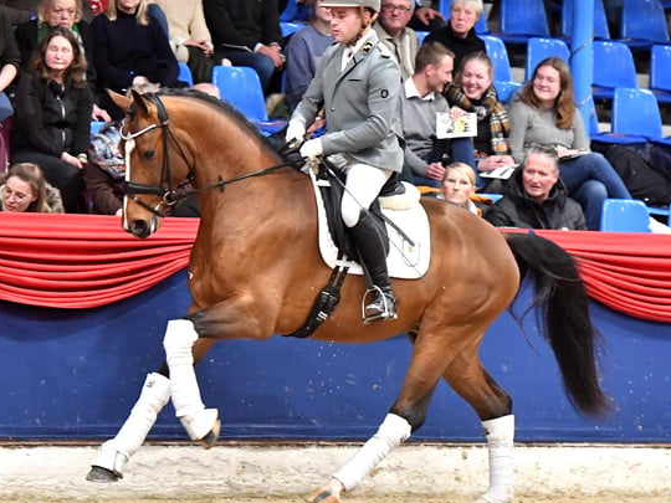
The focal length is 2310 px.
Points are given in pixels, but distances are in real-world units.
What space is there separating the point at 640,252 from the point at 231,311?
3722 millimetres

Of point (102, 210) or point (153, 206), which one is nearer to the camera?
point (153, 206)

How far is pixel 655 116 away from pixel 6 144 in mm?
7388

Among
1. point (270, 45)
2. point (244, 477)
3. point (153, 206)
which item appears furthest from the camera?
point (270, 45)

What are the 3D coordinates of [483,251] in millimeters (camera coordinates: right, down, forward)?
(723, 0, 11292)

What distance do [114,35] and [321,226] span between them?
201 inches

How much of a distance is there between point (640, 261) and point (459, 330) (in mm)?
2118

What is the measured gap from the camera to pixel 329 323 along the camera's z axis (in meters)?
10.8

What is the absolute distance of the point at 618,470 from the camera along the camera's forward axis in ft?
42.3

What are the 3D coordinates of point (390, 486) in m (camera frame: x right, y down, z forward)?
(0.29, 1.25, 12.34)

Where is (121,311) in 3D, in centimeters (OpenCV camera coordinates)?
(-110, 31, 1182)

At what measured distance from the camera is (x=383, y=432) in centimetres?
1061

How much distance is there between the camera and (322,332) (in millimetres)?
10883

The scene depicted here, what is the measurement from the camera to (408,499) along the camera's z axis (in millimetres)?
12150

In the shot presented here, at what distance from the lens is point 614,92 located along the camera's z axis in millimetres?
19841

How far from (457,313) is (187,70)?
6.06m

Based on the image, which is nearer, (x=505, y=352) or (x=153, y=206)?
(x=153, y=206)

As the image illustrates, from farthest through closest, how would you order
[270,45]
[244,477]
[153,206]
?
[270,45] → [244,477] → [153,206]

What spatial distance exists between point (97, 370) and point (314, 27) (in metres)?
5.82

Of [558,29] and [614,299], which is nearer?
[614,299]

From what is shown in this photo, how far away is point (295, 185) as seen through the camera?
1072 cm

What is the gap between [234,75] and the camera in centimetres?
1669

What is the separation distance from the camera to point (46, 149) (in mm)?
13818
